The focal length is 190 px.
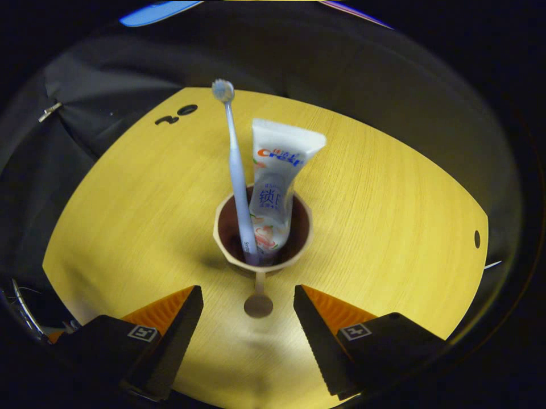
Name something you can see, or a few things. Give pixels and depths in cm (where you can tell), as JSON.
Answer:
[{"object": "toothbrush", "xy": [237, 182], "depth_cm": 14.5}, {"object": "toothpaste", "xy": [277, 182], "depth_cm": 13.3}, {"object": "cup", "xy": [231, 241]}]

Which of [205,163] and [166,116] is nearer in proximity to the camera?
[205,163]

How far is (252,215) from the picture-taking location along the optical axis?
156mm

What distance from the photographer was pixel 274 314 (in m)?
0.206

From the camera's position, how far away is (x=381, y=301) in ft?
0.709

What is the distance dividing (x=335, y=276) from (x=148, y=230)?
299 millimetres

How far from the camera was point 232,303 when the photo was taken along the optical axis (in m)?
0.209

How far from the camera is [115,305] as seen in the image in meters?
0.178

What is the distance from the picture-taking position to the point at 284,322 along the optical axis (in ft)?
0.661

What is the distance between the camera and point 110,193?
271mm

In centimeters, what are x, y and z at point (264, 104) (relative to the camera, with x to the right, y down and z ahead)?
(-1.2, -27.6, 38.8)

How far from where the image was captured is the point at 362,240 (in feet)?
0.849

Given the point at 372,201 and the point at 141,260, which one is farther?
the point at 372,201

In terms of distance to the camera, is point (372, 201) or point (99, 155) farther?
point (99, 155)

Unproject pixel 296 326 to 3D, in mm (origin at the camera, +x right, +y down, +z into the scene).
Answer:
(40, 189, 199)

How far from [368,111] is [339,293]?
401mm

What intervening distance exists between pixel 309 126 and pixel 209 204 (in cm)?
27.3

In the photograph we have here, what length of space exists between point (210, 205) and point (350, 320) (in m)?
0.250
